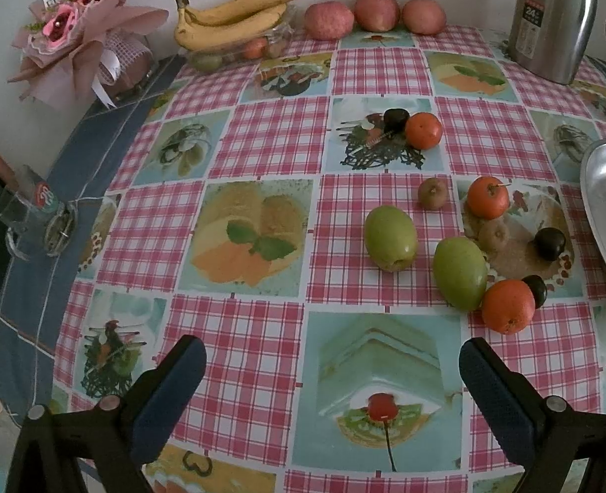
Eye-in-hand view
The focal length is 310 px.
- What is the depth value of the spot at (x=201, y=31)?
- About 37.7 centimetres.
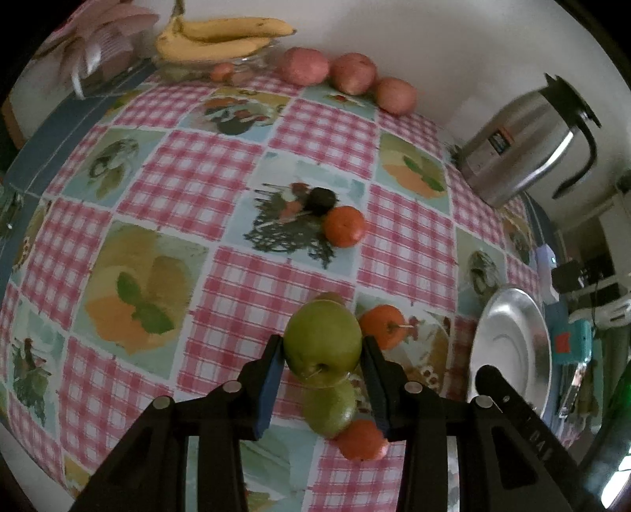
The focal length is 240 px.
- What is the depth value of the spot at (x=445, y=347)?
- About 21.9 centimetres.
